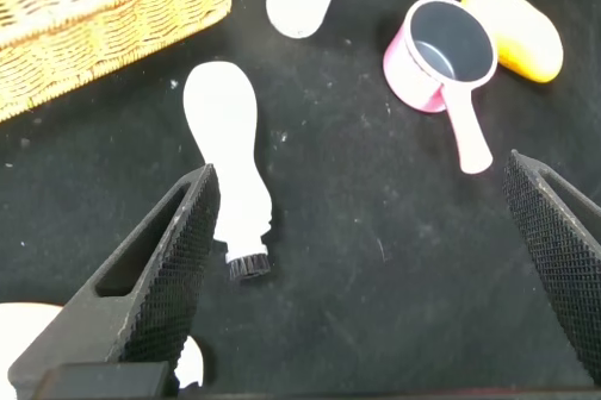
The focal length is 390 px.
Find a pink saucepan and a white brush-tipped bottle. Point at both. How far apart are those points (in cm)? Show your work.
Pink saucepan: pixel (439, 49), depth ~ 36.0 cm
White brush-tipped bottle: pixel (224, 126), depth ~ 25.9 cm
Offset across the image ~ 19.4 cm
Depth offset = 36.0 - 25.9 = 10.1 cm
Total distance = sqrt(offset across the image**2 + depth offset**2) = sqrt(19.4**2 + 10.1**2) = 21.9 cm
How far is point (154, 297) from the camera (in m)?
0.08
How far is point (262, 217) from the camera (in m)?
0.25
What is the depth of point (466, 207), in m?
0.33
